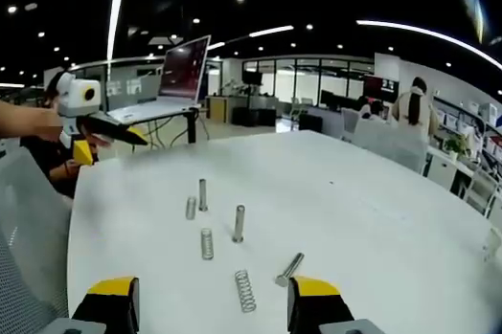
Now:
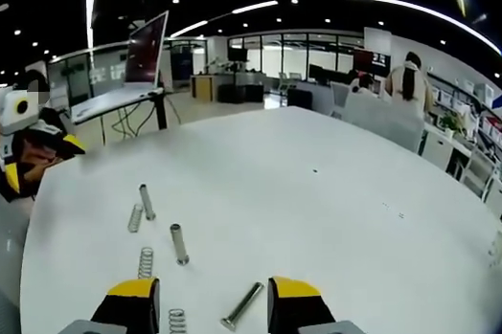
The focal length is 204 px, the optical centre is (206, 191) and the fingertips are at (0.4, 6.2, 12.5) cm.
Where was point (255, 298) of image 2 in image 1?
[300, 263]
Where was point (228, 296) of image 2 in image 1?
[276, 264]
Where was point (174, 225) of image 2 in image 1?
[240, 206]
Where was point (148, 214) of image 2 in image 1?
[201, 206]
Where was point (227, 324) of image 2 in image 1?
[280, 283]
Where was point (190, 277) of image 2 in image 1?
[244, 251]
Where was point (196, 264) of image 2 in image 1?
[248, 242]
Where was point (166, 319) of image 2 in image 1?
[231, 281]
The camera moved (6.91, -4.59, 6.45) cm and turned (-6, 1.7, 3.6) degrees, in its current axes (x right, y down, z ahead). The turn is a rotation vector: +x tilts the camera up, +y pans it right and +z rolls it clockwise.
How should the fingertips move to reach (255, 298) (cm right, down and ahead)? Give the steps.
Match in image 1: (300, 263)
Lens distortion: large, but it mostly cancels out here
Corrected for the turn = (300, 263) rotated by (6, -1.7, -3.6) degrees = (294, 233)
Disparity in y = 233 - 298 = -65 px
Pixels from centre = 233 - 191 = 42 px
Depth = (focal length * move down - pixels from centre * move ahead) / disparity = (204 * (-4.59) - 42 * 6.45) / (-65) = (-936.36 - 270.9) / (-65) = -1207.26 / (-65) = 18.6 cm
Right of the camera ~ 5.1 cm
Down from the camera ~ 11.2 cm
Offset = (right, down, depth) - fingertips = (5.1, 11.2, 18.6) - (0.4, 6.2, 12.5) = (4.7, 5.0, 6.1) cm
Would closing now pinch that exact spot? no
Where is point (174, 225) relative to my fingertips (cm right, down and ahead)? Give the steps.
Match in image 1: (240, 206)
Lens distortion: small
Corrected for the turn = (240, 206) rotated by (6, -1.7, -3.6) degrees = (234, 183)
Disparity in x = 234 - 174 = 60 px
Pixels from centre = 234 - 206 = 28 px
Depth = (focal length * move right - pixels from centre * move ahead) / disparity = (204 * 6.91 - 28 * 6.45) / 60 = (1409.64 - 180.6) / 60 = 1229.04 / 60 = 20.5 cm
Right of the camera = (x - centre x) * depth / focal length = (174 - 206) * 20.5 / 204 = -3.2 cm
Down from the camera = (y - centre y) * depth / focal length = (225 - 191) * 20.5 / 204 = 3.4 cm
Offset = (right, down, depth) - fingertips = (-3.2, 3.4, 20.5) - (0.4, 6.2, 12.5) = (-3.6, -2.8, 8.0) cm
Would closing now pinch that exact spot? no
